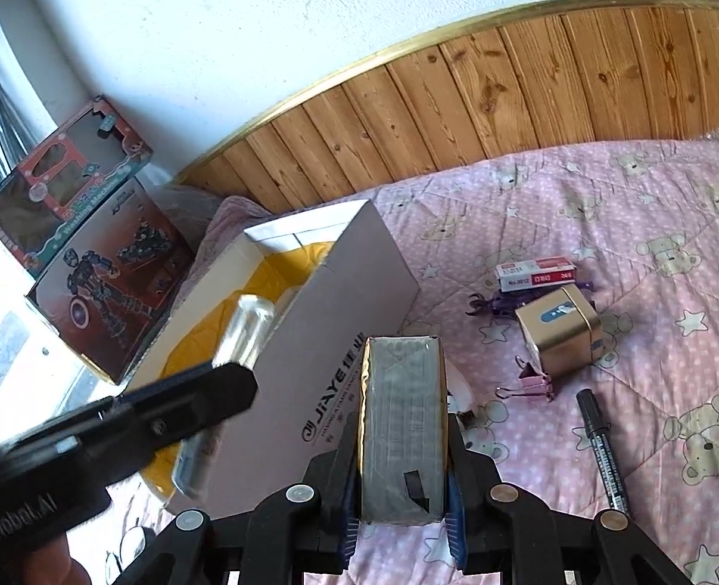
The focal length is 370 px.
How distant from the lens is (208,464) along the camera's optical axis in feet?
0.374

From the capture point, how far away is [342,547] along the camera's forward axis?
0.064 m

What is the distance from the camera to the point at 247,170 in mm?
792

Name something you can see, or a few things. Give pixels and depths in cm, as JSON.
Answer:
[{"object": "gold-edged grey box", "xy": [404, 402], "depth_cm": 9.5}, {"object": "container", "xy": [341, 306], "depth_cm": 30.4}, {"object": "pink quilt", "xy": [699, 372], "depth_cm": 17.1}, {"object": "staple box", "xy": [535, 274], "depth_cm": 28.9}, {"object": "tube", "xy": [246, 330], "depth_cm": 13.3}]

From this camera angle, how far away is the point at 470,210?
0.466m

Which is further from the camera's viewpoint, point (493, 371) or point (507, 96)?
point (507, 96)

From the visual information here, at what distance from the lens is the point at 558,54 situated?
36.9 cm

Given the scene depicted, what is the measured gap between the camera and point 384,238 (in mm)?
352

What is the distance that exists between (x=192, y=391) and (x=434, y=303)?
0.297 metres

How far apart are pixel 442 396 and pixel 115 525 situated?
59.1 centimetres

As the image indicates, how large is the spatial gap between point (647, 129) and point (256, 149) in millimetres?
732

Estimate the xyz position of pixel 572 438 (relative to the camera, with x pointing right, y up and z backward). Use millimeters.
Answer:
(142, -97, -203)

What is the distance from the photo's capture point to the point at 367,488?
0.084 m

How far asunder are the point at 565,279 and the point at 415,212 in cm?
28.7

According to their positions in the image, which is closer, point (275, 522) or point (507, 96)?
point (275, 522)

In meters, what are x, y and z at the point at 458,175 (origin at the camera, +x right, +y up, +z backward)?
(0.150, 0.185, -0.540)

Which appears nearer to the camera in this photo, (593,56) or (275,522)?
(275,522)

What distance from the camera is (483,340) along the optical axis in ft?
0.998
